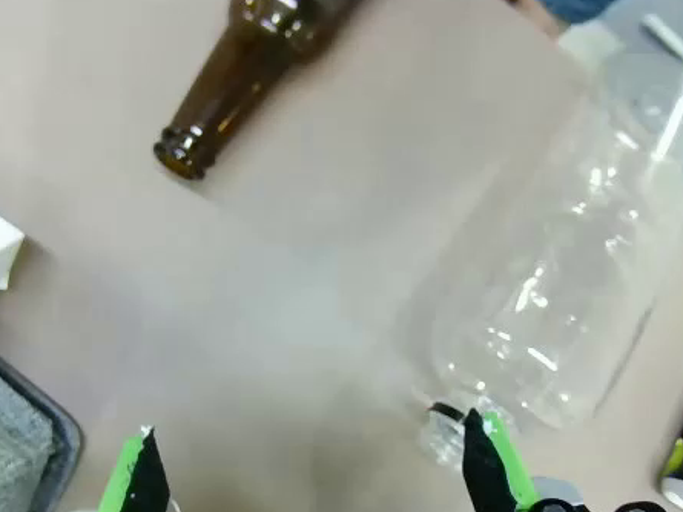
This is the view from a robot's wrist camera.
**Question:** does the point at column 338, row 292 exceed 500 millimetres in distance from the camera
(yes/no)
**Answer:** no

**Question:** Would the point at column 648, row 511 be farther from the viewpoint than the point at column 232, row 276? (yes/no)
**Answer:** no

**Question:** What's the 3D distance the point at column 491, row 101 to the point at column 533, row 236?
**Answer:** 78 millimetres

